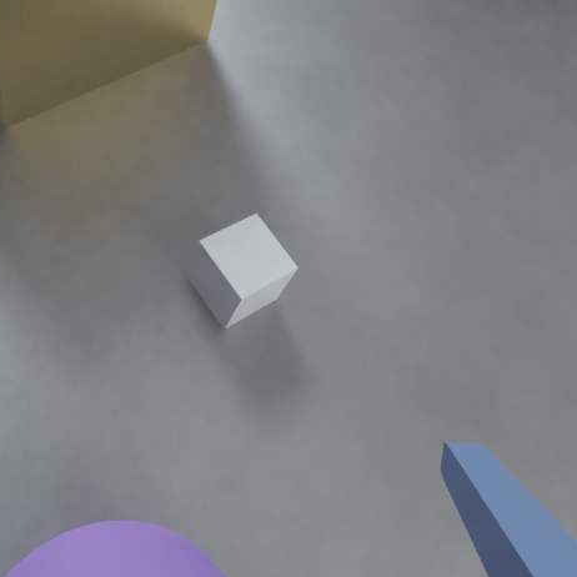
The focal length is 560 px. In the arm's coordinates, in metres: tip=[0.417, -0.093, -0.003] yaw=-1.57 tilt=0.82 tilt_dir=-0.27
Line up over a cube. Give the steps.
Cube: pixel (240, 270)
Spot straight below the gripper: (153, 506)
Offset right in the image ≈ 0.021 m
Offset up in the image ≈ 0.076 m
Image right, in the arm's axes = (cos(yaw), sin(yaw)) = (cos(-1.57), sin(-1.57)) = (0.001, -1.000)
Image up, in the arm's axes = (-sin(yaw), cos(yaw)) = (1.000, 0.001)
Move = offset right · image right + offset up · image up = 0.021 · (0.001, -1.000) + 0.076 · (1.000, 0.001) = (0.076, -0.021) m
New position = tip + move = (0.417, -0.093) + (0.076, -0.021) = (0.493, -0.114) m
Distance to move = √(0.076² + (-0.021)²) = 0.079 m
Already lined up (within 0.02 m)? 0.079 ≥ 0.02, so no
